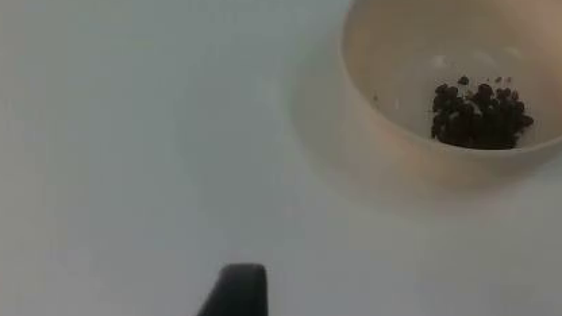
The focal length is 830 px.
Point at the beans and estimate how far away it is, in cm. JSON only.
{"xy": [476, 114], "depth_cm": 48.6}
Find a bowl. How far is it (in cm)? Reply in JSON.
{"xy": [392, 22], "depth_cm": 49.4}
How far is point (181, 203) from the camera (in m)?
0.459
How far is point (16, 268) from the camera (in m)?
0.437
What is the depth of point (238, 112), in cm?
50.0
